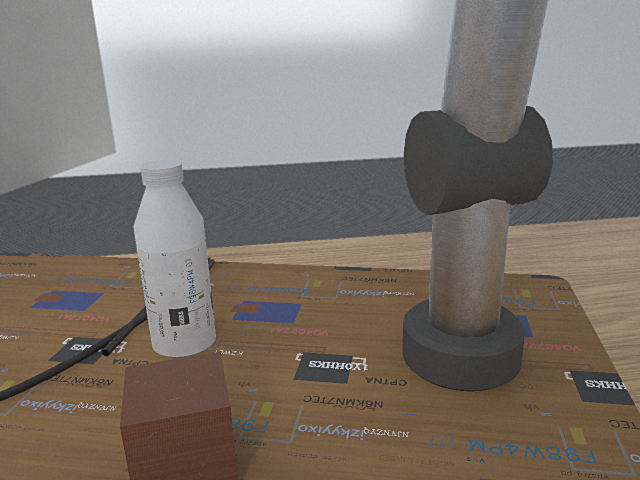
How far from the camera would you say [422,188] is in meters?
0.382

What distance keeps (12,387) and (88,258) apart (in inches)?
10.35

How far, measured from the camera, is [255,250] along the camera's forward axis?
667 mm

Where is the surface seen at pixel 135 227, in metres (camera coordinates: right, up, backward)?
(-0.139, 0.009, -0.430)

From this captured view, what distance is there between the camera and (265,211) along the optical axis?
370.2cm

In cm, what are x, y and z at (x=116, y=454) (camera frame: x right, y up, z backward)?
(-12.6, -13.3, -35.4)

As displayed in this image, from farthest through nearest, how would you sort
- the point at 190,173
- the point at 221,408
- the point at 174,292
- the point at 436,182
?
the point at 190,173 > the point at 174,292 > the point at 436,182 > the point at 221,408

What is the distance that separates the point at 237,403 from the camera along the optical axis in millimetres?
398

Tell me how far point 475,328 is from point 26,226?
371.3 centimetres

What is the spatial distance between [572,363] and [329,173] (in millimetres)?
4191

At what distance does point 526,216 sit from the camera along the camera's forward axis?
3.458m

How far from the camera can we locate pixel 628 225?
708 mm

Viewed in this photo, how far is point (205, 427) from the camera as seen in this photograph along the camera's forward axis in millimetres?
305

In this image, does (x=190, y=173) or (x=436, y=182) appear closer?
(x=436, y=182)

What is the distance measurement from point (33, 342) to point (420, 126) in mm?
365

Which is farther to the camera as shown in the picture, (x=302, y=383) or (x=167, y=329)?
(x=167, y=329)

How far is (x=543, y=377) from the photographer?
415 mm
